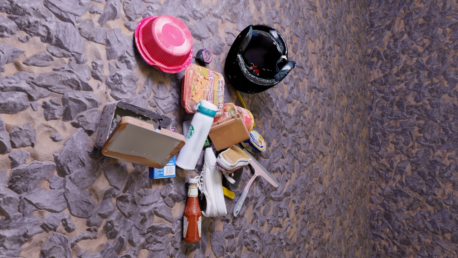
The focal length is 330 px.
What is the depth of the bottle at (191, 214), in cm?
108.9
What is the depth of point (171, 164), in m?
1.00
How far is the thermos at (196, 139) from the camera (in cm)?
104.9
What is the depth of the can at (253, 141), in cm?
136.9
